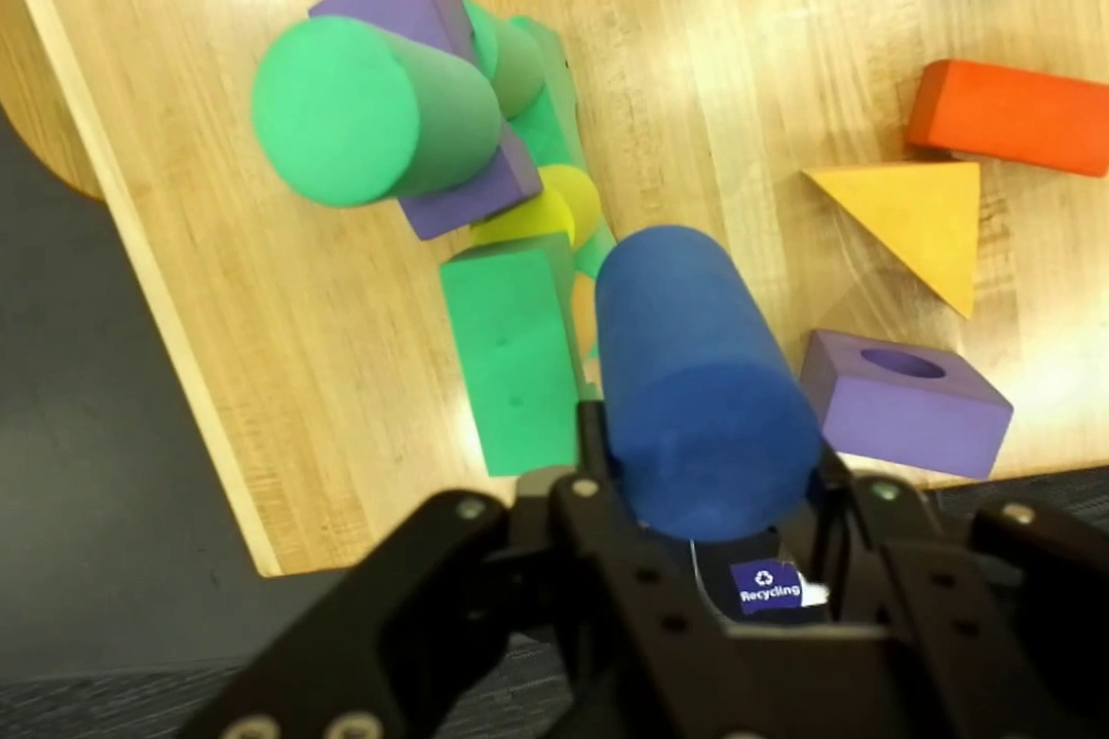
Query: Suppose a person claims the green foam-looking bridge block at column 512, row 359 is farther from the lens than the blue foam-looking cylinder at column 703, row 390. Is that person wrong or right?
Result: right
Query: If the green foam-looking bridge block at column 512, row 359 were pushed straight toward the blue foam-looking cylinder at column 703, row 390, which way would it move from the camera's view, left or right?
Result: right
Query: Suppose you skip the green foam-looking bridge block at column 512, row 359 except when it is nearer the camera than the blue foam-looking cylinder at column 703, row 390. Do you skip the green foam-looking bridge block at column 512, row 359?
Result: yes
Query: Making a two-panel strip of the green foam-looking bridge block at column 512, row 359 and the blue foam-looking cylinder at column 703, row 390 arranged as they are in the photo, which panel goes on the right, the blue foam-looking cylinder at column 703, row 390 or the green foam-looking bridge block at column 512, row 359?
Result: the blue foam-looking cylinder
